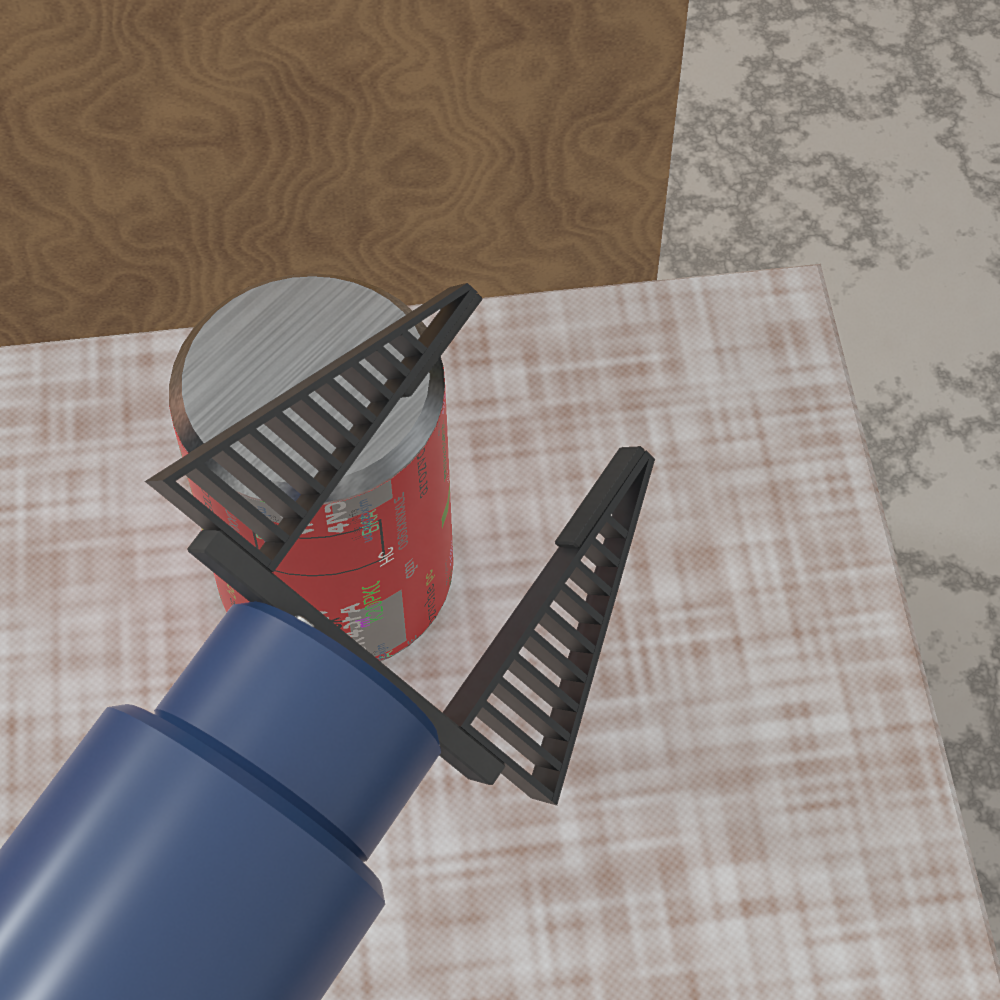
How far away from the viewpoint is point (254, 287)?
1.758ft

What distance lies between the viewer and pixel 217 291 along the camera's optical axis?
1.076 m

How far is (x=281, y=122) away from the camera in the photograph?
0.964 m

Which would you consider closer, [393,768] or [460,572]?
[393,768]

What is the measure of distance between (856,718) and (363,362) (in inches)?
7.46

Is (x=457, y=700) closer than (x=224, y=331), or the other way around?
(x=457, y=700)

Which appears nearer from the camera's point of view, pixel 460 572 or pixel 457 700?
pixel 457 700

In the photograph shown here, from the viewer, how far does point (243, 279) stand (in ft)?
3.508

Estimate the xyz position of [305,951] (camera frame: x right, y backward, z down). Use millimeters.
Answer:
(-39, -389, 90)

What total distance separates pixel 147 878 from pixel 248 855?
20mm

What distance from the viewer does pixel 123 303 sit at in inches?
42.30

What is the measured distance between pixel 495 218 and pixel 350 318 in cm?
53.2

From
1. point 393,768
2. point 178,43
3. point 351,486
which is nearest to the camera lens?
point 393,768

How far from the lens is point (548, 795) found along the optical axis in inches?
17.51

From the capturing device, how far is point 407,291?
3.600ft

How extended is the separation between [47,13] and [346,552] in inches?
17.81

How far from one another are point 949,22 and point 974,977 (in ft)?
3.804

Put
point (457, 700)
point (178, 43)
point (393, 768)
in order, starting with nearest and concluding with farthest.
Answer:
1. point (393, 768)
2. point (457, 700)
3. point (178, 43)

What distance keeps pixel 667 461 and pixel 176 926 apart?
0.986 ft

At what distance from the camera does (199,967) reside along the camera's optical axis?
37.6 cm

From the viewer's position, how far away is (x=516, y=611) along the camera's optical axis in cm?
45.3

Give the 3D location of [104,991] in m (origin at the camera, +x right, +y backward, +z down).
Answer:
(-0.075, -0.370, 0.093)

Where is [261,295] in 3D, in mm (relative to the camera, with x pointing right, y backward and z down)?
(-65, -534, -56)
